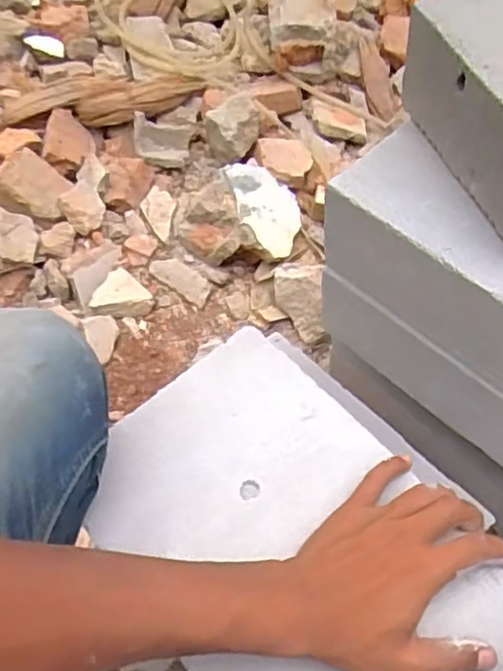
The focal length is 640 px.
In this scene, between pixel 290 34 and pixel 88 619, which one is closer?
pixel 88 619

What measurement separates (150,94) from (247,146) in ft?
0.636

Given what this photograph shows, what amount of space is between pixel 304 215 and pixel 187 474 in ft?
1.920

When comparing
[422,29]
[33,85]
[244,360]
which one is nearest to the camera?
[422,29]

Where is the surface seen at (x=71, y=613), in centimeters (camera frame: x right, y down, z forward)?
(-8.8, 13.7, 33.2)

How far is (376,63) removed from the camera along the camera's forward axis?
109.7 cm

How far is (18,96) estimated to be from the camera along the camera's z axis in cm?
106.8

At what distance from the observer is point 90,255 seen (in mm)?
933

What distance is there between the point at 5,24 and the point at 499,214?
3.192 feet

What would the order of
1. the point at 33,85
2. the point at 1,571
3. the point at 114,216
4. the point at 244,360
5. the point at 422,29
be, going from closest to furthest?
1. the point at 1,571
2. the point at 422,29
3. the point at 244,360
4. the point at 114,216
5. the point at 33,85

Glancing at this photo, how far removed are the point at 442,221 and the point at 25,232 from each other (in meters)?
0.676

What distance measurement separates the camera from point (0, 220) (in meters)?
0.951

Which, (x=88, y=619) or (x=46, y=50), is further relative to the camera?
(x=46, y=50)

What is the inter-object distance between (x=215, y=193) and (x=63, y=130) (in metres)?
0.282

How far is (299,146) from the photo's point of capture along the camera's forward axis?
1.027m

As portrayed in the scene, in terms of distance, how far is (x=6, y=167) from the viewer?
3.179 feet

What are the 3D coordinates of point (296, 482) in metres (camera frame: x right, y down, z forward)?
(0.034, 0.108, 0.473)

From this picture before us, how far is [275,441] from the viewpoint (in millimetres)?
493

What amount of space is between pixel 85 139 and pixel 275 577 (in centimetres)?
83.4

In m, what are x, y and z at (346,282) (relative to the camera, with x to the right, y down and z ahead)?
(0.087, -0.048, 0.568)

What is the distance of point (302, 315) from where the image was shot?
34.73 inches

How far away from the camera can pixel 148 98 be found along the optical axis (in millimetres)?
1049
